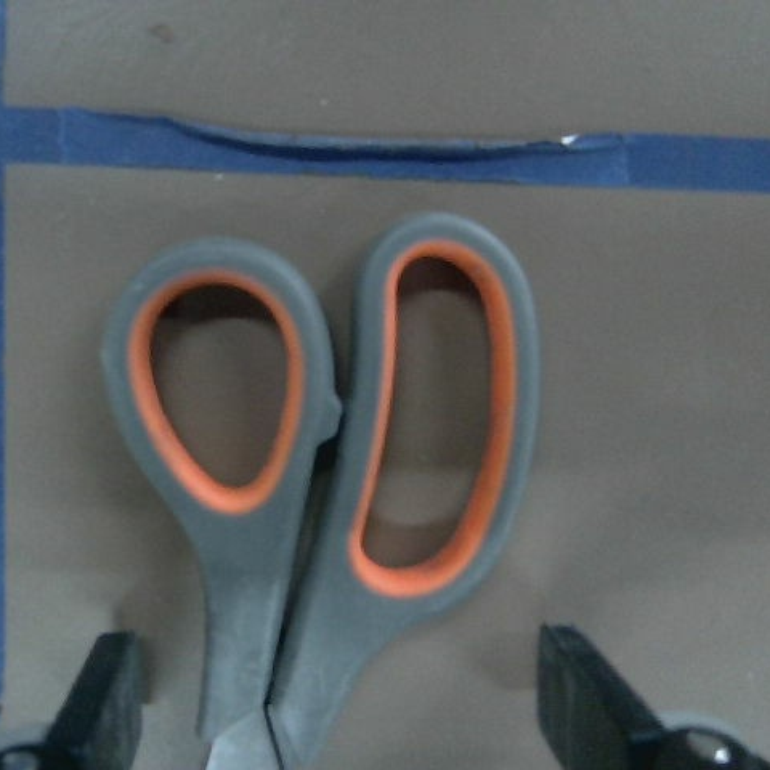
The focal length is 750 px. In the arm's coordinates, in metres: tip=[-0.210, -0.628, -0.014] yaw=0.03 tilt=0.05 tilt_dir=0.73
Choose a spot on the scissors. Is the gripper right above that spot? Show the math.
Scissors: pixel (284, 661)
Where the gripper would land: (334, 655)
Offset right in the image ≈ -0.011 m
Offset up in the image ≈ 0.007 m
Image right, in the arm's axes = (cos(yaw), sin(yaw)) = (cos(0.03), sin(0.03)) = (1.000, 0.030)
Image up, in the arm's axes = (-sin(yaw), cos(yaw)) = (-0.030, 1.000)
Move = offset right · image right + offset up · image up = -0.011 · (1.000, 0.030) + 0.007 · (-0.030, 1.000) = (-0.011, 0.007) m
New position = tip + move = (-0.210, -0.628) + (-0.011, 0.007) = (-0.221, -0.621) m
Length of the move = √((-0.011)² + 0.007²) = 0.013 m
Lined up (within 0.02 m)? 0.013 < 0.02, so yes
